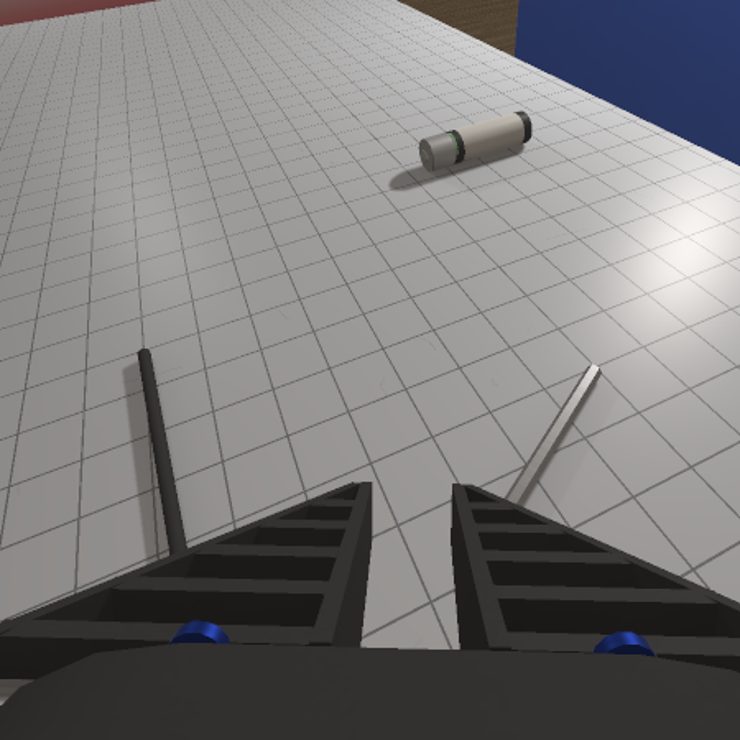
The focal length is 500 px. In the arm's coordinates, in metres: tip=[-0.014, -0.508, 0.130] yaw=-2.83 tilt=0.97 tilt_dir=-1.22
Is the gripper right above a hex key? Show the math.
Hex key: at (553, 436)
Going straight down, the gripper lands at: (422, 602)
Offset right in the image ≈ 0.040 m
Offset up in the image ≈ 0.044 m
Image right, in the arm's axes = (cos(yaw), sin(yaw)) = (cos(-2.83), sin(-2.83)) = (-0.952, -0.307)
Image up, in the arm's axes = (-sin(yaw), cos(yaw)) = (0.307, -0.952)
Move = offset right * image right + offset up * image up = 0.040 * (-0.952, -0.307) + 0.044 * (0.307, -0.952) = (-0.025, -0.054) m
Goal = tip + move = (-0.014, -0.508) + (-0.025, -0.054) = (-0.039, -0.562) m
Length of the move = sqrt((-0.025)^2 + (-0.054)^2) = 0.060 m
Lined up (within 0.02 m)? 0.060 >= 0.02, so no
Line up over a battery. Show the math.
Battery: at (476, 140)
Going straight down, the gripper lands at: (422, 602)
Offset right in the image ≈ 0.033 m
Offset up in the image ≈ 0.225 m
Image right, in the arm's axes = (cos(yaw), sin(yaw)) = (cos(-2.83), sin(-2.83)) = (-0.952, -0.307)
Image up, in the arm's axes = (-sin(yaw), cos(yaw)) = (0.307, -0.952)
Move = offset right * image right + offset up * image up = 0.033 * (-0.952, -0.307) + 0.225 * (0.307, -0.952) = (0.038, -0.224) m
Goal = tip + move = (-0.014, -0.508) + (0.038, -0.224) = (0.024, -0.732) m
Length of the move = sqrt(0.038^2 + (-0.224)^2) = 0.227 m
Lined up before the move (within 0.02 m)? 0.227 >= 0.02, so no
